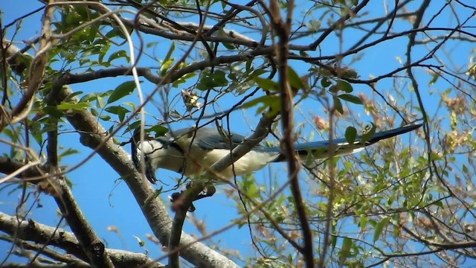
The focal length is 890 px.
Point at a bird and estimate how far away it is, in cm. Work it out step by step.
Position in the image: (218, 146)
Edges: (133, 157), (421, 123)
Size in the image = √((421 - 133)² + (157 - 123)²) = 290 px
True size ≈ 47.0 cm
Depth = focal length × true size / size in the image = 890 × 47.0 / 290 = 144.2 cm
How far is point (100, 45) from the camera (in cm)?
104.7
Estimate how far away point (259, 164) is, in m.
1.485
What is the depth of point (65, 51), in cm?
101.5
